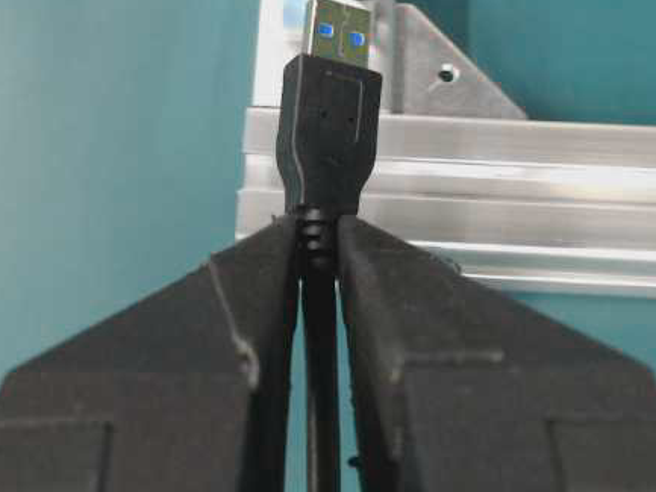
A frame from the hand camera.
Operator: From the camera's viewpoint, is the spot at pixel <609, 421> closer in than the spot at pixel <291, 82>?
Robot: Yes.
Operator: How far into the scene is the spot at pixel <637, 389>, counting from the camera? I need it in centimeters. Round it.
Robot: 8 cm, roughly.
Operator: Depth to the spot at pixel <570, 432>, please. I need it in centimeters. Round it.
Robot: 7 cm from the camera.
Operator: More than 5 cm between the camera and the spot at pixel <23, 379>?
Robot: Yes.
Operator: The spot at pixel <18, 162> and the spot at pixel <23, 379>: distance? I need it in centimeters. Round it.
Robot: About 16 cm apart.
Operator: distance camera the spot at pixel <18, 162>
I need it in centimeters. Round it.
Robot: Roughly 23 cm from the viewpoint.
